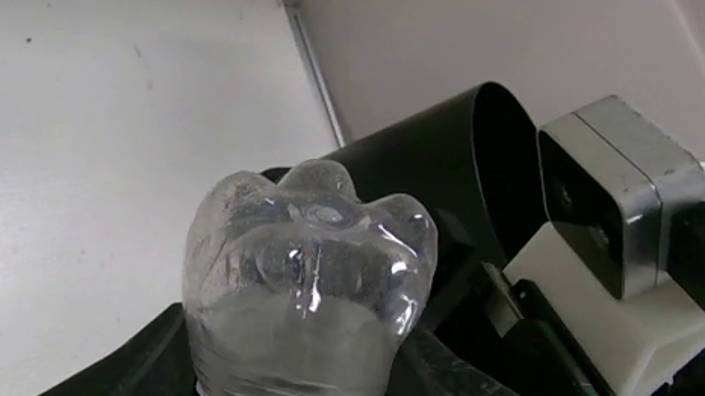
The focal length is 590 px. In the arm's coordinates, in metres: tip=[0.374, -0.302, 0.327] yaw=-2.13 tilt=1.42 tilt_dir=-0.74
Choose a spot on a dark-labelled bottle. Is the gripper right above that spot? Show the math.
Dark-labelled bottle: pixel (306, 292)
Where the gripper would land: (294, 319)
Gap right in the image ≈ -0.015 m (measured parallel to the ground, though from here the point appears right of the landing spot)
Gap up in the image ≈ -0.001 m
Image right, in the arm's axes = (cos(yaw), sin(yaw)) = (cos(-2.13), sin(-2.13)) = (-0.531, -0.848)
Image up, in the arm's axes = (-sin(yaw), cos(yaw)) = (0.848, -0.531)
Move = gap right × image right + gap up × image up = -0.015 × (-0.531, -0.848) + (-0.001) × (0.848, -0.531) = (0.007, 0.013) m
New position = tip + move = (0.374, -0.302) + (0.007, 0.013) = (0.381, -0.289) m
Distance to move = √(0.007² + 0.013²) = 0.015 m
Lined up (within 0.02 m)? 0.015 < 0.02, so yes
